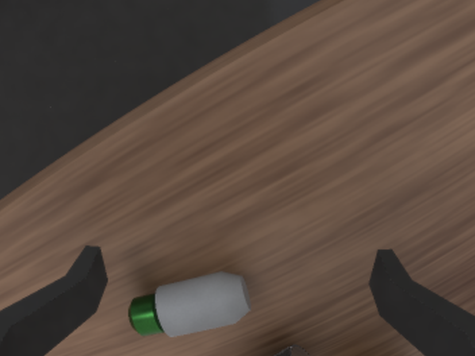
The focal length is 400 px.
(1) How far ahead, along the approach direction, is pixel (188, 236) from the gripper fingers?
Solution: 2.0 cm.
(2) Left/right offset of the plug at (190, 305) with respect to the end effector?
Solution: Left: 1.7 cm.
(3) Should you shift left or right to be lined up with pixel (138, 287)?
(A) right (B) left
Solution: B
(4) is it lined up with pixel (188, 236) within 4 cm or not
(A) No (B) Yes
Solution: B
(5) find the forward offset of pixel (138, 287) from the fingertips along the approach axis
Solution: 1.7 cm.
(6) wrist camera: gripper needs up or down to point at the plug at (190, 305)?
(A) down (B) up
Solution: A
